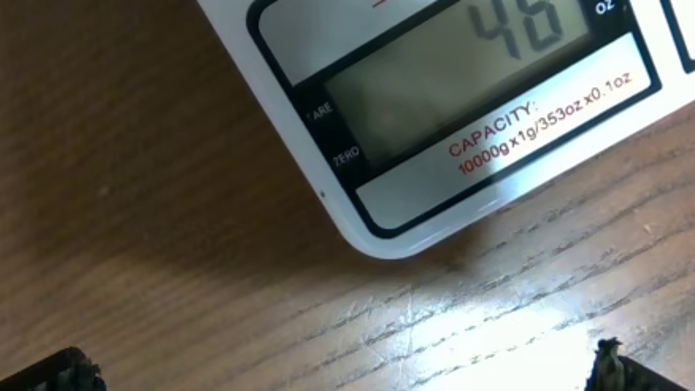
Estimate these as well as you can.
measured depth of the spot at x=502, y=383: 13.7 cm
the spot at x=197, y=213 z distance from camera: 12.9 cm
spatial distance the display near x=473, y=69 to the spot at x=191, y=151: 6.9 cm
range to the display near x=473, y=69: 10.4 cm
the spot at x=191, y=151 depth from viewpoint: 12.6 cm
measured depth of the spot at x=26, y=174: 12.7 cm
